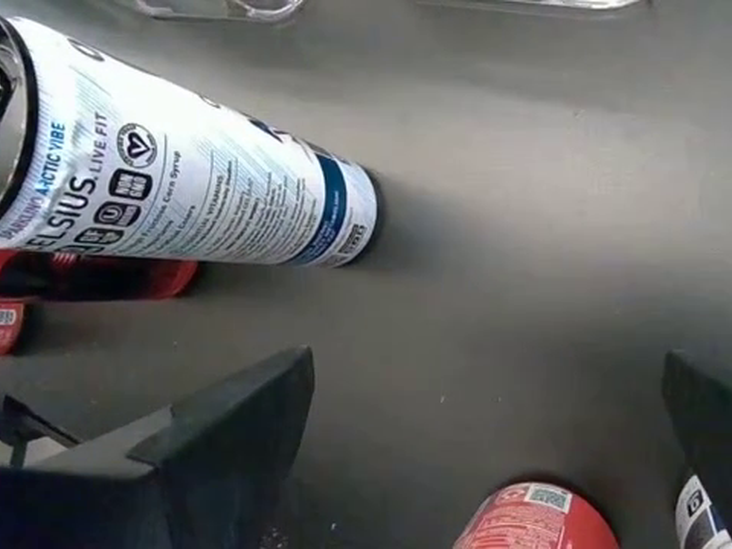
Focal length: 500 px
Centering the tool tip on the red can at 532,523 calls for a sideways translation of 2.2 centimeters to the right.
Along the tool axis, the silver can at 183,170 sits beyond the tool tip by 4.5 centimeters.
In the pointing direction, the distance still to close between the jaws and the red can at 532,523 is 3.7 centimeters.
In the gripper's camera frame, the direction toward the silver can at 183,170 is up.
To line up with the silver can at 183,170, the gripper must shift left.
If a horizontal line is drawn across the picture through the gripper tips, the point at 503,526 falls below it.
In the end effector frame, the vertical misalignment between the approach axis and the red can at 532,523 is 8.7 centimeters down.
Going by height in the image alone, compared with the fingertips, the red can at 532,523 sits lower.
